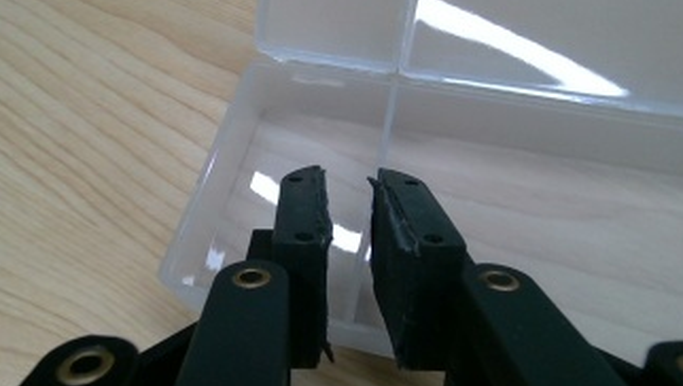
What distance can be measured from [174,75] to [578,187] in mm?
133

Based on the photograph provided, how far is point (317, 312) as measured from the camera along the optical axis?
7.7 centimetres

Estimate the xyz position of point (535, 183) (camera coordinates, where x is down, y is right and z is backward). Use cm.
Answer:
(-0.3, 5.6, -13.6)

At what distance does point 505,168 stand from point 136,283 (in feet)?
0.357

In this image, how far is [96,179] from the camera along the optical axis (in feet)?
0.440

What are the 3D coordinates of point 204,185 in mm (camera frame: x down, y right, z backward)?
(-2, -39, -130)

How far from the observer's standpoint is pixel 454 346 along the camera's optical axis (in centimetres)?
7.5

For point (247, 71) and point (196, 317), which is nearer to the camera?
point (196, 317)

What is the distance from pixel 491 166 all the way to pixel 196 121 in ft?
0.302

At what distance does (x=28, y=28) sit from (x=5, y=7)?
19 millimetres

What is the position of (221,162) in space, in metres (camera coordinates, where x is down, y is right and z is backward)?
(-0.009, -0.035, -0.134)

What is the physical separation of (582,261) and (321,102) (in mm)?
84

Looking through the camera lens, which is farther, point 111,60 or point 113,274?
point 111,60

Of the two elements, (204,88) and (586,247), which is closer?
(586,247)

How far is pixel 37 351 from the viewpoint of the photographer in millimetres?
109

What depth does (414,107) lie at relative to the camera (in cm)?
13.1

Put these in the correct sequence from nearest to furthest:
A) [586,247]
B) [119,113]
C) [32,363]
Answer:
[32,363] → [586,247] → [119,113]

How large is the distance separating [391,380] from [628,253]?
0.073m

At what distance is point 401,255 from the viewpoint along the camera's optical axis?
7.8 cm

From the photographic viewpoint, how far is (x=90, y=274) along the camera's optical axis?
0.119m

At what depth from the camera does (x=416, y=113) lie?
0.435 feet

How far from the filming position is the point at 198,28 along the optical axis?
16.8 cm

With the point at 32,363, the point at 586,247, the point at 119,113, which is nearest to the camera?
the point at 32,363
